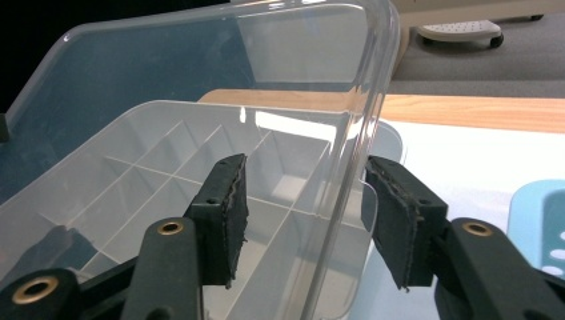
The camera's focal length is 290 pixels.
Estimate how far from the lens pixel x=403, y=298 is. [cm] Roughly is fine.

Estimated at 19 centimetres.

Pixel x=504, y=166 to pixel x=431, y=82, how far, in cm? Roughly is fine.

Around 132 centimetres.

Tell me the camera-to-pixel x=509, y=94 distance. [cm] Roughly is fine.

That's 117 centimetres.

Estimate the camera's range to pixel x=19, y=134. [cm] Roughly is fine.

It's about 24 centimetres away.

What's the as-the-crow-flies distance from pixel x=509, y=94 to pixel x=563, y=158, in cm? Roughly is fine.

Looks like 121 centimetres.

